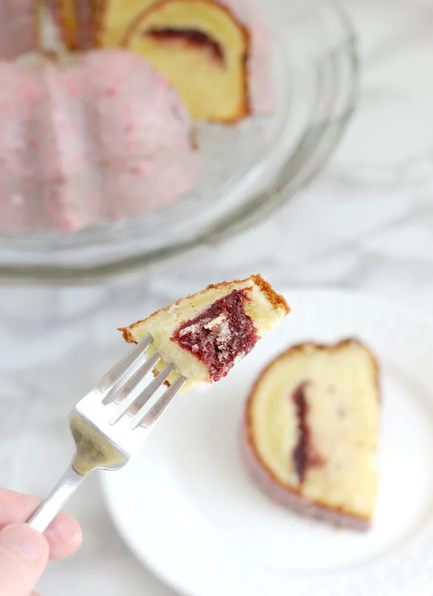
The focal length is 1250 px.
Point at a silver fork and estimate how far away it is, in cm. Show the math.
Location: (110, 423)
Endpoints: (35, 528), (160, 356)
Apparent size = sqrt((160 - 35)**2 + (528 - 356)**2) = 213 px
Physical size ~ 8.3 cm
Depth = focal length * physical size / apparent size = 1250 * 8.3 / 213 = 48.7 cm
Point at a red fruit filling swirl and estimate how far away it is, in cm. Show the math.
Location: (302, 432)
Endpoints: (302, 383), (302, 481)
Apparent size = 481 - 383 = 98 px
Physical size ~ 4.9 cm
Depth = focal length * physical size / apparent size = 1250 * 4.9 / 98 = 62.5 cm
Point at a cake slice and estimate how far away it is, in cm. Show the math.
Location: (317, 432)
Endpoints: (311, 345), (321, 518)
Apparent size = sqrt((321 - 311)**2 + (518 - 345)**2) = 173 px
Physical size ~ 8.7 cm
Depth = focal length * physical size / apparent size = 1250 * 8.7 / 173 = 62.9 cm
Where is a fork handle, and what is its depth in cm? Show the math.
Location: (56, 500)
Endpoints: (34, 528), (77, 473)
Apparent size = sqrt((77 - 34)**2 + (528 - 473)**2) = 70 px
Physical size ~ 2.8 cm
Depth = focal length * physical size / apparent size = 1250 * 2.8 / 70 = 50.0 cm
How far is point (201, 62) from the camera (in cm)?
69.0
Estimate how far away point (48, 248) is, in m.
0.663
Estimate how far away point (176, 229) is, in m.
0.671
